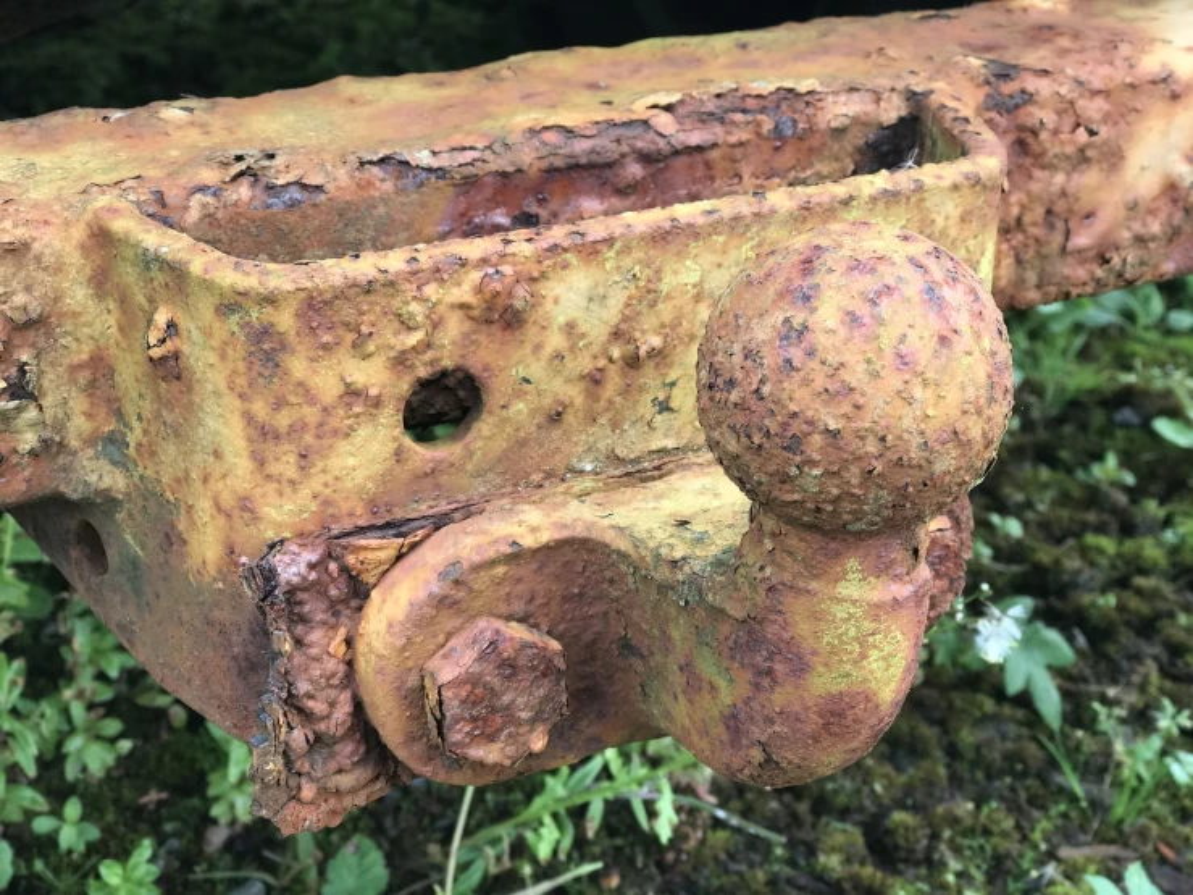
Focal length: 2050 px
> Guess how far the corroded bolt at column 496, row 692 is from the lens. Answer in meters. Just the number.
0.359
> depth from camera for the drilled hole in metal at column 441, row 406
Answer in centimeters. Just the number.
37.6
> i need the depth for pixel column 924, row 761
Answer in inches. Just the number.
21.9
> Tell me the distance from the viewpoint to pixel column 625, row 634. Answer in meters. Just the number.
0.379
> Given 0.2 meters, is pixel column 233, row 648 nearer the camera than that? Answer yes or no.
no
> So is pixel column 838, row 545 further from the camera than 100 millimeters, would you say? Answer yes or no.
yes
